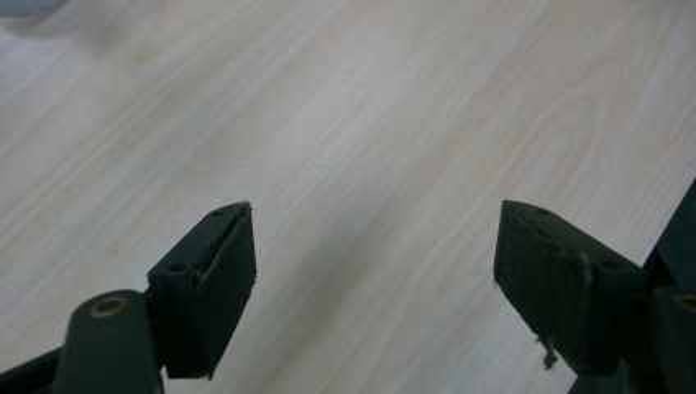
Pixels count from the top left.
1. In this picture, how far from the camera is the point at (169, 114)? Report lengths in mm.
162 millimetres
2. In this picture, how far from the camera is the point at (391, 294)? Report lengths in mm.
153 millimetres
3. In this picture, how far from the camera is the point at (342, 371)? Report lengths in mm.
146 millimetres
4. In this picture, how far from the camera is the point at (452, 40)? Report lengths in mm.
179 millimetres
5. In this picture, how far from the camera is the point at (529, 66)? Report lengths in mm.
179 millimetres
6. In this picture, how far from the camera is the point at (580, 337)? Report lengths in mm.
67 millimetres
